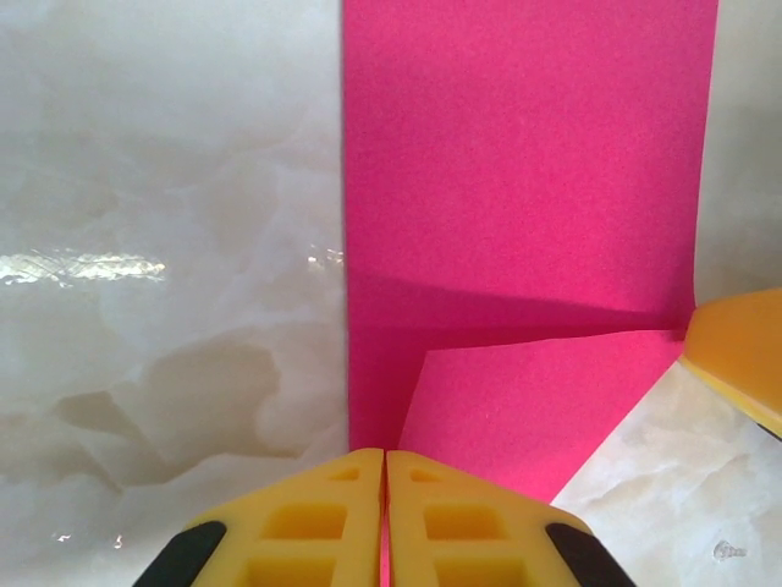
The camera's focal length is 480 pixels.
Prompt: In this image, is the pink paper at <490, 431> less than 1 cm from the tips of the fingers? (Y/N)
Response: N

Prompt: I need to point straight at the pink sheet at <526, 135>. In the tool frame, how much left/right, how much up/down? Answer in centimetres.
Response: 3.1 cm to the right, 5.8 cm up

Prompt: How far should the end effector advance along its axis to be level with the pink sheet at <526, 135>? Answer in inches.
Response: 1.7 in

